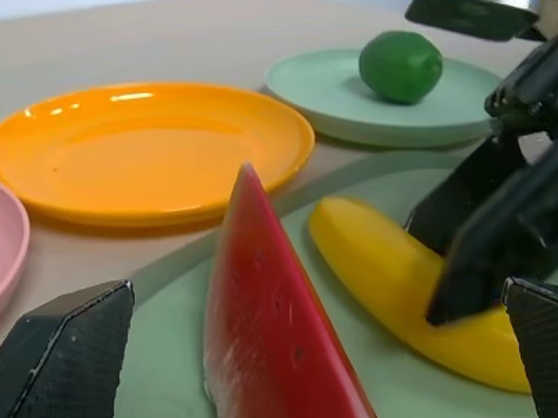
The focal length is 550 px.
I'd like to know the width of the green fruit.
(1) 2.0 centimeters
(2) 1.2 centimeters
(3) 5.9 centimeters
(4) 3.5 centimeters
Answer: 3
Not the pixel distance, the real one: how far is the green fruit at (401, 64) from the curved yellow plastic banana at (374, 256)?
(1) 23.7 centimeters
(2) 11.2 centimeters
Answer: 1
Which object lies further away from the lens, the green fruit or the curved yellow plastic banana?
(1) the curved yellow plastic banana
(2) the green fruit
Answer: 2
